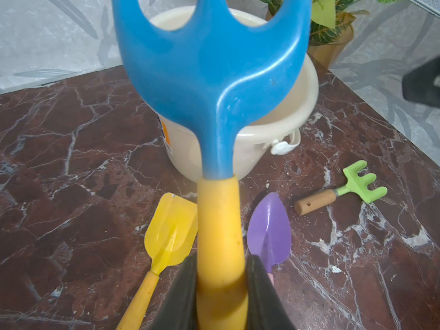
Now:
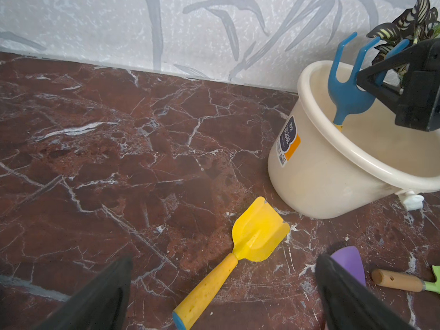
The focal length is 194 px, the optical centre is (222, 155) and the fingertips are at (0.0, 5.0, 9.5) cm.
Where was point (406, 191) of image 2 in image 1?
[270, 142]
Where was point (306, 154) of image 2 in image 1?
[179, 141]
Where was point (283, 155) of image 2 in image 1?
[166, 144]
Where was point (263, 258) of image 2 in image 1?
[186, 254]
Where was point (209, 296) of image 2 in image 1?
[134, 328]
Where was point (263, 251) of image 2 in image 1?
[185, 247]
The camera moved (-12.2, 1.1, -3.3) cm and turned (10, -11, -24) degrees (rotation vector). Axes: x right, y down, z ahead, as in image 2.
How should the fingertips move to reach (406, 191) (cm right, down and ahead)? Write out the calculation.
Same point in image 1: (270, 142)
Lens distortion: small
Corrected for the turn = (270, 142) rotated by (-10, 11, 24) degrees = (306, 206)
Disparity in x = 306 - 406 = -100 px
Pixels from centre = 306 - 222 = 84 px
Depth = (focal length · move right - pixels from centre · move ahead) / disparity = (194 · (-12.2) - 84 · (-3.3)) / (-100) = (-2366.8 - (-277.2)) / (-100) = -2089.6 / (-100) = 20.9 cm
Right of the camera ≈ 19.9 cm
Down from the camera ≈ 3.6 cm
Offset = (right, down, depth) - fingertips = (19.9, 3.6, 20.9) - (0.0, 5.0, 9.5) = (19.9, -1.4, 11.4) cm
Between the fingers? no
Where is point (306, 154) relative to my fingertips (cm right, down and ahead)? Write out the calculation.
Same point in image 1: (179, 141)
Lens distortion: small
Corrected for the turn = (179, 141) rotated by (-10, 11, 24) degrees = (218, 166)
Disparity in x = 218 - 306 = -88 px
Pixels from centre = 218 - 222 = -4 px
Depth = (focal length · move right - pixels from centre · move ahead) / disparity = (194 · (-12.2) - (-4) · (-3.3)) / (-88) = (-2366.8 - 13.2) / (-88) = -2380 / (-88) = 27.0 cm
Right of the camera = (x - centre x) · depth / focal length = (306 - 222) · 27.0 / 194 = 11.7 cm
Down from the camera = (y - centre y) · depth / focal length = (154 - 155) · 27.0 / 194 = -0.1 cm
Offset = (right, down, depth) - fingertips = (11.7, -0.1, 27.0) - (0.0, 5.0, 9.5) = (11.7, -5.1, 17.5) cm
Between the fingers? no
